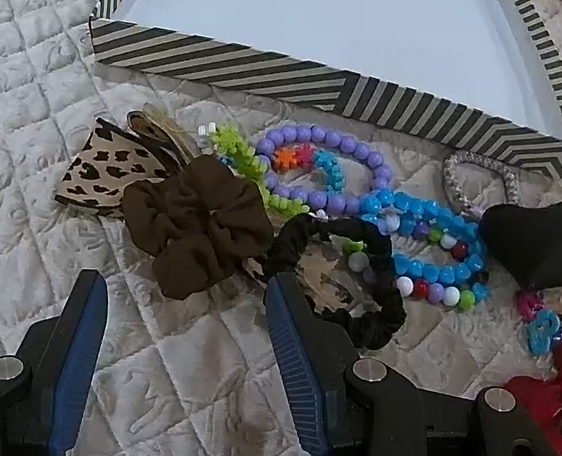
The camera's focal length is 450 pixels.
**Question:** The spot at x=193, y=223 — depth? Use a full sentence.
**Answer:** The z-distance from the camera to the spot at x=193, y=223 is 0.170 m.

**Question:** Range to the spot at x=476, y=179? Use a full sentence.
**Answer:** Looking through the camera, the spot at x=476, y=179 is about 0.268 m away.

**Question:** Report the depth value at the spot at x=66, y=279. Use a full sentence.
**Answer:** In camera coordinates, the spot at x=66, y=279 has a depth of 0.183 m.

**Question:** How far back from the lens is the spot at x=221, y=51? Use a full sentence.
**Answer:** Measured from the camera, the spot at x=221, y=51 is 0.225 m away.

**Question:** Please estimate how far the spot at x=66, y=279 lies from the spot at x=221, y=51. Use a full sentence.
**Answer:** The estimated distance from the spot at x=221, y=51 to the spot at x=66, y=279 is 0.139 m.

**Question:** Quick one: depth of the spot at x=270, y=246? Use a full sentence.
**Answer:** The distance from the camera to the spot at x=270, y=246 comes out to 0.187 m.

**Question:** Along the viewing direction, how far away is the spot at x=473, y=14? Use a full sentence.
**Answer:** Along the camera's viewing axis, the spot at x=473, y=14 is 0.358 m out.

